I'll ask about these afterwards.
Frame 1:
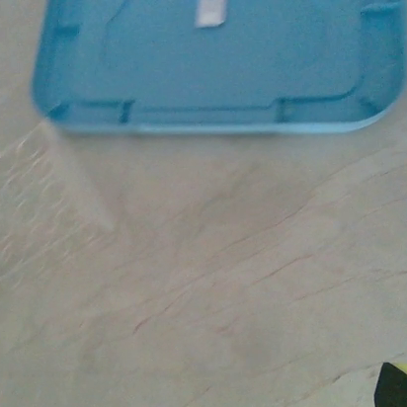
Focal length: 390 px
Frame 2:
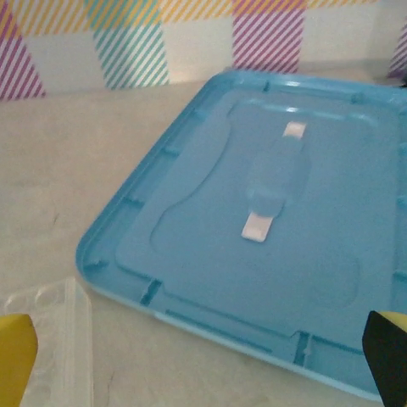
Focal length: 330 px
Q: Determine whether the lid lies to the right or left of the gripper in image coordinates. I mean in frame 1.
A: left
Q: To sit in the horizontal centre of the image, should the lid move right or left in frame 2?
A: left
